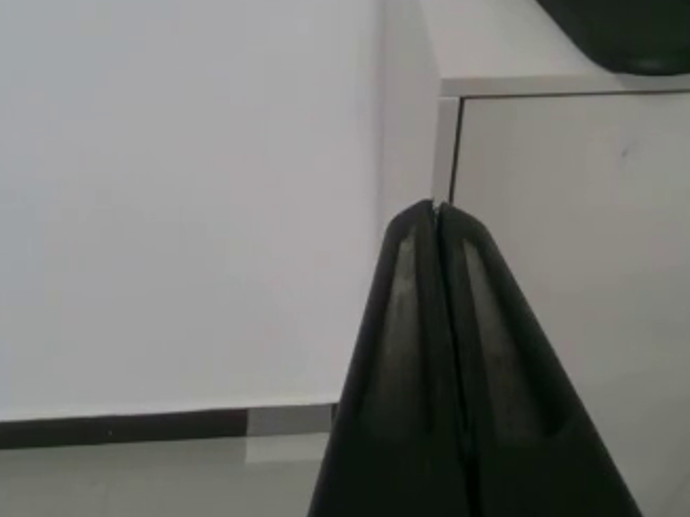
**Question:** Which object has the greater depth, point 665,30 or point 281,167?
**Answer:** Point 281,167

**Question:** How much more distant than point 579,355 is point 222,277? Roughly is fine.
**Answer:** Approximately 13 inches

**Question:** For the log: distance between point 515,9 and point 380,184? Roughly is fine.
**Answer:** Approximately 14 inches

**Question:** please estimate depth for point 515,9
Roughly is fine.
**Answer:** Approximately 13 inches

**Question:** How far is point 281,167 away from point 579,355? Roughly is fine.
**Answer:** Approximately 13 inches

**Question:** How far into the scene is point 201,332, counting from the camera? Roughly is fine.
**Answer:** Approximately 32 inches

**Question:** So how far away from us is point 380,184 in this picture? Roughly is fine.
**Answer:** Approximately 26 inches

